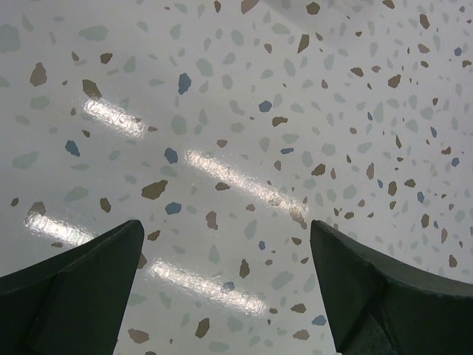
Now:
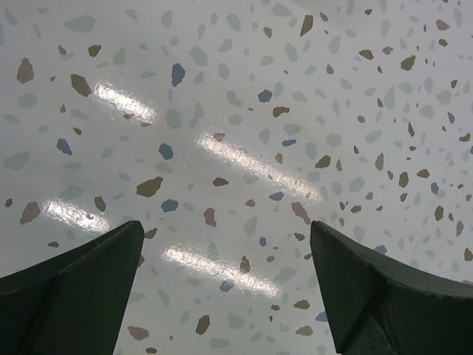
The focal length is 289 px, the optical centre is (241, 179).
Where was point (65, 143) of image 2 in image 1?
[74, 144]
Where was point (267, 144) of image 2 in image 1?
[266, 152]
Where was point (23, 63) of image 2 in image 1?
[37, 67]
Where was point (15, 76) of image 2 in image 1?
[28, 79]
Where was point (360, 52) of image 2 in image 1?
[351, 70]
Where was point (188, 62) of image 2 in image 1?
[194, 72]
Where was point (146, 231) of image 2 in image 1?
[149, 233]
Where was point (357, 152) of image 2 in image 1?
[349, 162]
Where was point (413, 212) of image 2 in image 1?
[402, 219]
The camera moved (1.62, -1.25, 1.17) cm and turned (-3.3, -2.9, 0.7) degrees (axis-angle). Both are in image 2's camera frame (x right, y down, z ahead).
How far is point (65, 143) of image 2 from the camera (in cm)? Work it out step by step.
In image 1: (74, 144)
Lens distortion: small
Without the rotation = (74, 144) rotated by (3.3, 2.9, -0.7) degrees = (91, 130)
Disparity in x = 91 - 65 = 26 px
Pixels from centre = 91 - 241 = -150 px
Depth = (focal length · move right - pixels from centre · move ahead) / disparity = (289 · 1.62 - (-150) · 1.17) / 26 = (468.18 - (-175.5)) / 26 = 643.68 / 26 = 24.8 cm
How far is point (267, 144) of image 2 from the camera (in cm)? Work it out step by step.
In image 1: (266, 152)
Lens distortion: small
Without the rotation = (266, 152) rotated by (3.3, 2.9, -0.7) degrees = (281, 134)
Disparity in x = 281 - 267 = 14 px
Pixels from centre = 281 - 241 = 40 px
Depth = (focal length · move right - pixels from centre · move ahead) / disparity = (289 · 1.62 - 40 · 1.17) / 14 = (468.18 - 46.8) / 14 = 421.38 / 14 = 30.1 cm
